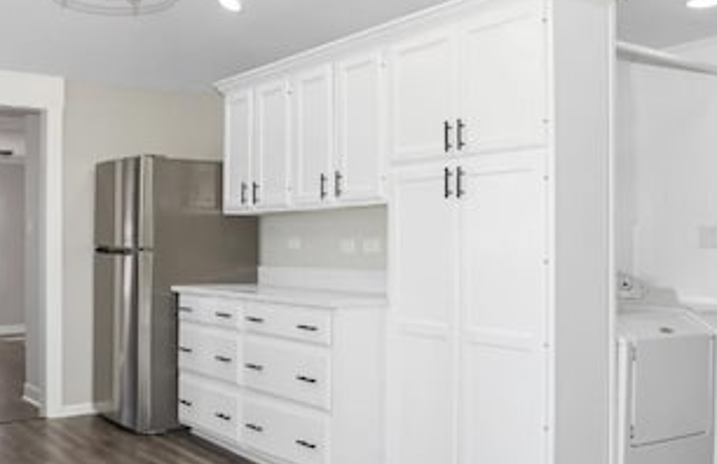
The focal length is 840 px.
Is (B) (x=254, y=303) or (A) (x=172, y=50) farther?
(A) (x=172, y=50)

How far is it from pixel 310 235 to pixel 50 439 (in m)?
2.07

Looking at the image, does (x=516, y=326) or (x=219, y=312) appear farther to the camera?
(x=219, y=312)

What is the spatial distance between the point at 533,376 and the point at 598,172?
33.8 inches

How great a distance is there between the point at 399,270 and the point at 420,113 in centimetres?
73

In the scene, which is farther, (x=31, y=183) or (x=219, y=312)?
(x=31, y=183)

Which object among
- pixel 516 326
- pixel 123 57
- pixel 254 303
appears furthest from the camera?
pixel 123 57

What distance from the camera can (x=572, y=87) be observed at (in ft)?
11.1

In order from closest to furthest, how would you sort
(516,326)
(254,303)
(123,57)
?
(516,326), (254,303), (123,57)

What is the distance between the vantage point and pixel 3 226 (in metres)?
10.4

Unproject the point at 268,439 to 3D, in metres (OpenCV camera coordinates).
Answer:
(-0.49, 1.11, 4.43)

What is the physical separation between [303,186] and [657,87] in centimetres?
207

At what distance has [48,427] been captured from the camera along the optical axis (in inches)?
209

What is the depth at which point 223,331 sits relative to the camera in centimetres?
483

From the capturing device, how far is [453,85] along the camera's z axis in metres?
3.71

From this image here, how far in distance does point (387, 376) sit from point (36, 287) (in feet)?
10.2

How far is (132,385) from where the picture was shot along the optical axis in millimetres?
5270

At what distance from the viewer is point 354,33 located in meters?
4.58

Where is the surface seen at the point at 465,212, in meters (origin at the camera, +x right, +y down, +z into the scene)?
(0.44, -0.08, 3.65)

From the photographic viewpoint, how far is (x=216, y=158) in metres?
6.59

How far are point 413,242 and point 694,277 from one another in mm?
1860

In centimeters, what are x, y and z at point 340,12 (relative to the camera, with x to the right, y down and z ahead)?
(-11, -126, 486)

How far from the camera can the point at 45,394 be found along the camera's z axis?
558 centimetres
